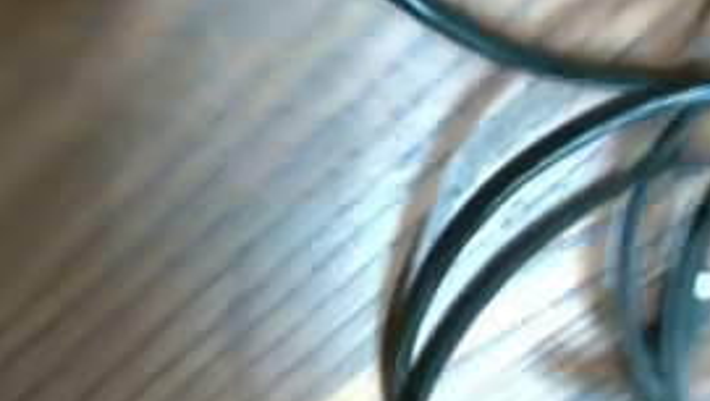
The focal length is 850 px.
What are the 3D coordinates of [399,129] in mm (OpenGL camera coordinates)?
(8, 12, -146)

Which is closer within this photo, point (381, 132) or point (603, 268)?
point (381, 132)

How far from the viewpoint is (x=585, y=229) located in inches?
6.56

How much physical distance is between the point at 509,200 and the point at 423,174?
19 mm

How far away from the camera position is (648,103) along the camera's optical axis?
155 mm

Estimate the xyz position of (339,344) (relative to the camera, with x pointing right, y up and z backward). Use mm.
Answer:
(-3, -28, -165)

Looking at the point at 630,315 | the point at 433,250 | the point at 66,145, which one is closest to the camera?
the point at 66,145

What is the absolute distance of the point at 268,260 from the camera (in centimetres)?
15.2

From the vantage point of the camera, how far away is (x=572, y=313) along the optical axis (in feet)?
0.581

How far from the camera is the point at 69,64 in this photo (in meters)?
0.126

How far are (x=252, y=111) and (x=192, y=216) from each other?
0.069 feet

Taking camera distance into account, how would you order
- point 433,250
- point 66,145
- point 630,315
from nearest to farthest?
1. point 66,145
2. point 433,250
3. point 630,315

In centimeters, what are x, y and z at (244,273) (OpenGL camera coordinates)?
(-1.9, -1.3, -15.2)

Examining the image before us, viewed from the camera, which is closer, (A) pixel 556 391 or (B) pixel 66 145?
(B) pixel 66 145

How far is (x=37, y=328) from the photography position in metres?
0.147

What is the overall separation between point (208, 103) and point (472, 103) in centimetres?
4.5

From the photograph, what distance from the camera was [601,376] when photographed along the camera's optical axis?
0.189 metres

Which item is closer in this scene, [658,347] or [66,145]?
[66,145]

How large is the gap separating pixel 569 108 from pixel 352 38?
0.044 meters

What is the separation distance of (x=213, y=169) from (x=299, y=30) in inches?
1.06

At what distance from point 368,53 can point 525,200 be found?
44 millimetres

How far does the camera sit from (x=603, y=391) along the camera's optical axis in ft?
0.628

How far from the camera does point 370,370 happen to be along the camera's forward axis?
17.1 cm
